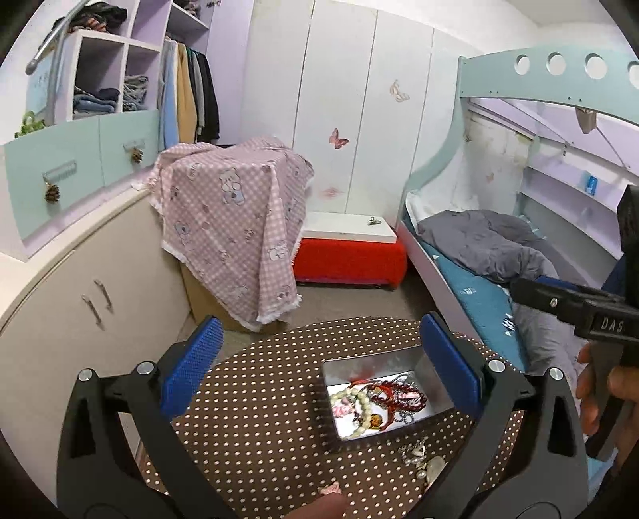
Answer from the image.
From the lens, pixel (489, 278) is about 100 cm away.
From the lens, pixel (276, 121) is about 133 cm away.
Relative to the camera, pixel (484, 267) sits at a depth of 100 cm.
From the lens, pixel (155, 281) is about 78 cm away.
Ranking pixel (195, 310) and pixel (457, 305) by depth, the farther comes out as pixel (195, 310).
